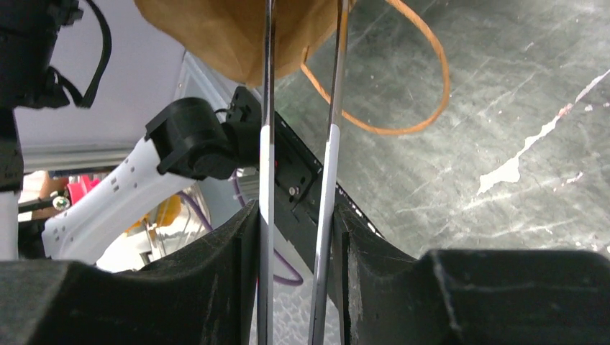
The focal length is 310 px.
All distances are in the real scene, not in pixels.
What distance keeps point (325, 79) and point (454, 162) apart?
173mm

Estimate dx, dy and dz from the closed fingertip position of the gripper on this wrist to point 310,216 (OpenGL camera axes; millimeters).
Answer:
(5, -39, -246)

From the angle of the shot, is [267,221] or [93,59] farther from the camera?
[93,59]

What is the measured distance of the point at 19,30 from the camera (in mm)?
171

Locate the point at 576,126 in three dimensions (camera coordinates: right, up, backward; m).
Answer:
(0.182, 0.031, -0.212)

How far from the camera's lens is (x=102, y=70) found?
21.1 cm

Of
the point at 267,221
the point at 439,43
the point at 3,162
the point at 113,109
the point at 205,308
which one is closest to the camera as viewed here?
the point at 205,308

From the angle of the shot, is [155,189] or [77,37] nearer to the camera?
[155,189]

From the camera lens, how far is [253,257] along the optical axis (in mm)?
122

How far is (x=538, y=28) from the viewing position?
0.221 m

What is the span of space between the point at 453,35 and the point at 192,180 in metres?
0.305

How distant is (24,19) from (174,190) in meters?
0.221

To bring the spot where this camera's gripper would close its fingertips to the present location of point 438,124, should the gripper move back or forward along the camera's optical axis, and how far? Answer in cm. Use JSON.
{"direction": "forward", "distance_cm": 12.8}

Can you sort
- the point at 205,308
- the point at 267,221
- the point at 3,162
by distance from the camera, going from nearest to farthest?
the point at 205,308 < the point at 267,221 < the point at 3,162

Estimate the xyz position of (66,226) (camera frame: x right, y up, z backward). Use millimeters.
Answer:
(-287, -66, -363)

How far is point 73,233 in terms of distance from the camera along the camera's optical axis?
362mm

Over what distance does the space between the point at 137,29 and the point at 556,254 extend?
62.5 cm

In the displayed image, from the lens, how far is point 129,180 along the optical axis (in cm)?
34.4

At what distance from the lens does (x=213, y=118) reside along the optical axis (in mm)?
347

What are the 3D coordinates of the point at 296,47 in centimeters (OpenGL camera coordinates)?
(-1.2, 9.7, -24.5)

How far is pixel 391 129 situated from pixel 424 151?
0.127 ft

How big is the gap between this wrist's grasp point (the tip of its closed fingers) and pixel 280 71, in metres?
0.147

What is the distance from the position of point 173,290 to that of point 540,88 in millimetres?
268

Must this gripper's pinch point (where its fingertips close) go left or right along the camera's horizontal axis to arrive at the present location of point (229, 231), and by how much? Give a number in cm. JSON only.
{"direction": "left", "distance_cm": 2.1}

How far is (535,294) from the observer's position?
31 mm

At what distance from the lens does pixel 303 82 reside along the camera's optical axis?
389 millimetres

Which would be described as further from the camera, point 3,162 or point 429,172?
point 429,172
